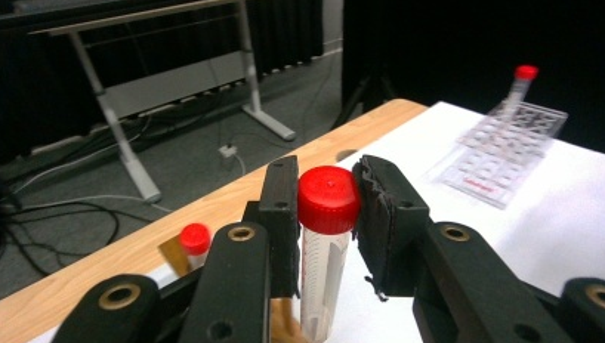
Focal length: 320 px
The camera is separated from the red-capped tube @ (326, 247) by 0.089 meters.
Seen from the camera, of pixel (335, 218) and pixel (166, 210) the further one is pixel (166, 210).
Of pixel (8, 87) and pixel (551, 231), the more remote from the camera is pixel (8, 87).
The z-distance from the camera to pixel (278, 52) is 2.407 meters.
